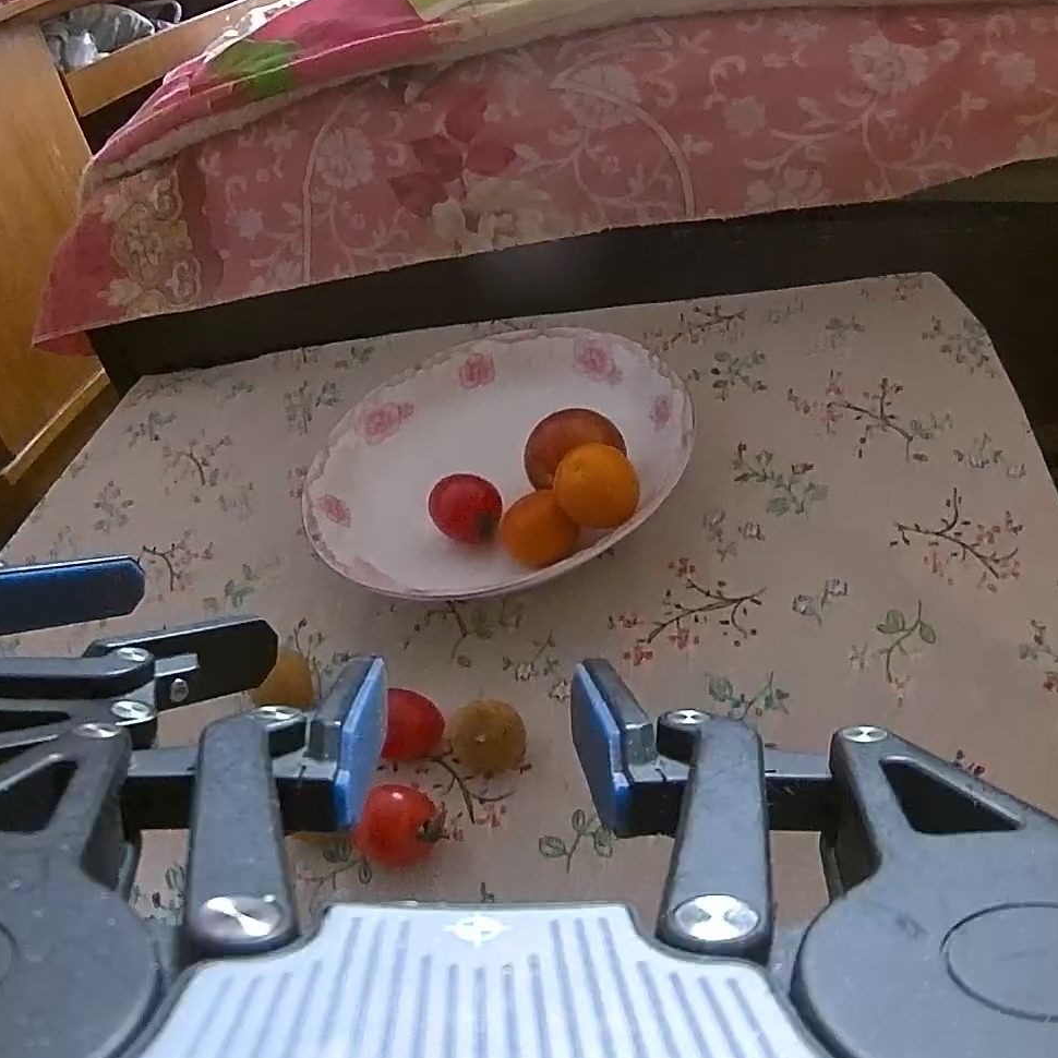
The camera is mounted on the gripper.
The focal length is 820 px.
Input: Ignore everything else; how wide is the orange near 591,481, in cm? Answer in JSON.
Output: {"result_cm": 3.1}
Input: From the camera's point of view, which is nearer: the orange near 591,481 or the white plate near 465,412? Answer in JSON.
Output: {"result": "orange"}
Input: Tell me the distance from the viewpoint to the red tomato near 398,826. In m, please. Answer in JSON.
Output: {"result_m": 0.247}
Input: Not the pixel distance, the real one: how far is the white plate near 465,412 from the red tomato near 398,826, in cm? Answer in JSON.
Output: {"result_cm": 23.3}
